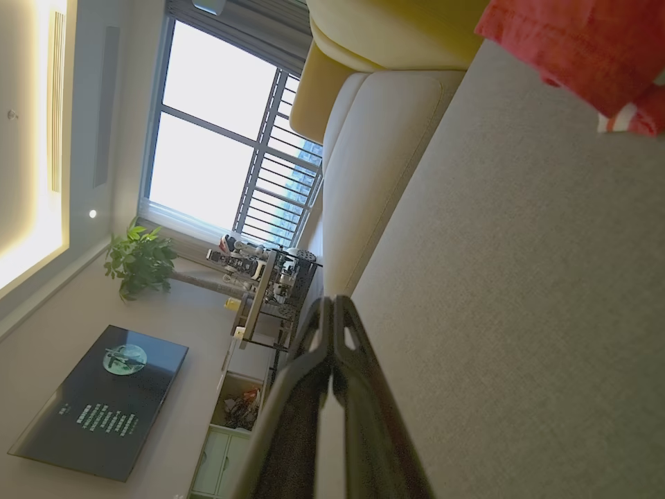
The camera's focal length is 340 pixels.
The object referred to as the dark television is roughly 3.7 ft long.
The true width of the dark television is 2.5 ft.
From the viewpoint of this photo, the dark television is 8.2 ft away.
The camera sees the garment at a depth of 0.5 ft.
